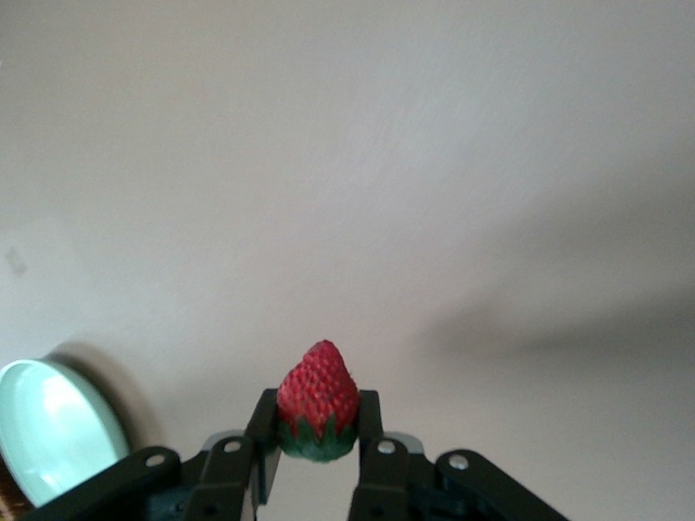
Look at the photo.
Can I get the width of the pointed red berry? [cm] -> 2.9 cm
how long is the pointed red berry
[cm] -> 4.3 cm
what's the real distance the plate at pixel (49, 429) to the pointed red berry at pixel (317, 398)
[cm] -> 45.7 cm
